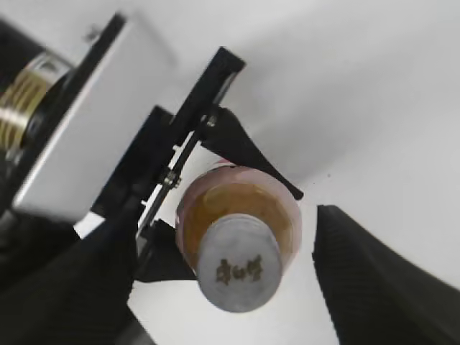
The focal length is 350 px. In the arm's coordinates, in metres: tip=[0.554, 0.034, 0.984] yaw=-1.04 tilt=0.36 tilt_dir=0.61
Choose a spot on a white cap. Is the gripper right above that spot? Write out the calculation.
White cap: at (240, 266)
Going straight down, the gripper lands at: (228, 233)
Offset right in the image ≈ 0.003 m
Offset up in the image ≈ -0.006 m
Image right, in the arm's axes = (cos(yaw), sin(yaw)) = (cos(-1.04), sin(-1.04)) = (0.506, -0.862)
Image up, in the arm's axes = (-sin(yaw), cos(yaw)) = (0.862, 0.506)
Move = offset right * image right + offset up * image up = 0.003 * (0.506, -0.862) + (-0.006) * (0.862, 0.506) = (-0.004, -0.006) m
New position = tip + move = (0.554, 0.034) + (-0.004, -0.006) = (0.550, 0.028) m
Distance to move = sqrt((-0.004)^2 + (-0.006)^2) = 0.007 m
Lined up (within 0.02 m)? 0.007 < 0.02, so yes
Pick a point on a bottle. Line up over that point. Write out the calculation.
Bottle: at (238, 222)
Going straight down, the gripper lands at: (228, 233)
Offset right in the image ≈ 0.003 m
Offset up in the image ≈ 0.005 m
Image right, in the arm's axes = (cos(yaw), sin(yaw)) = (cos(-1.04), sin(-1.04)) = (0.506, -0.862)
Image up, in the arm's axes = (-sin(yaw), cos(yaw)) = (0.862, 0.506)
Move = offset right * image right + offset up * image up = 0.003 * (0.506, -0.862) + 0.005 * (0.862, 0.506) = (0.006, 0.000) m
New position = tip + move = (0.554, 0.034) + (0.006, 0.000) = (0.560, 0.034) m
Distance to move = sqrt(0.006^2 + 0.000^2) = 0.006 m
Lined up before the move (within 0.02 m)? 0.006 < 0.02, so yes
